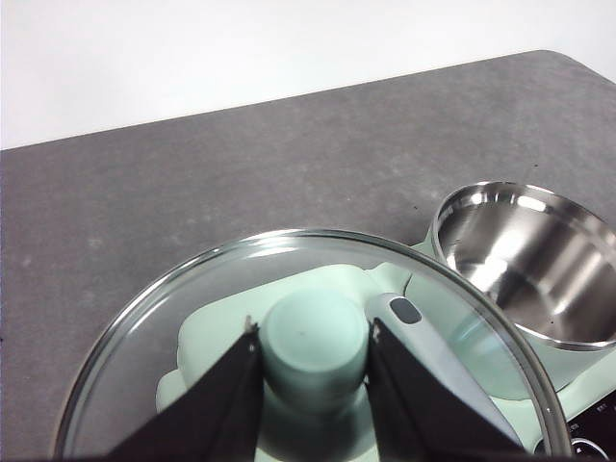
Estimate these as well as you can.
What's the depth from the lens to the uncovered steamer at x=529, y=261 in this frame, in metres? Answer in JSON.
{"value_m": 0.399}
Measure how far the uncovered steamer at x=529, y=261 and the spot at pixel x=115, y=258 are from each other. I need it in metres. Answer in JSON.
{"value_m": 0.403}
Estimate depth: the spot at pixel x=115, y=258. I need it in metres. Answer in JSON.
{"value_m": 0.452}
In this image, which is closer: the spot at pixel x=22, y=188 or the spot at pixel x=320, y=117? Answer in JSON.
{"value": "spot at pixel x=22, y=188"}
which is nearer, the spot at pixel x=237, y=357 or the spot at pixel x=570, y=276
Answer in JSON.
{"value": "spot at pixel x=237, y=357"}
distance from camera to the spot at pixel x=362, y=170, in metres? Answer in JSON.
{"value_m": 0.593}
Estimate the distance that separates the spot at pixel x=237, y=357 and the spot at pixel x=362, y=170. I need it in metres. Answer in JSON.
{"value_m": 0.514}
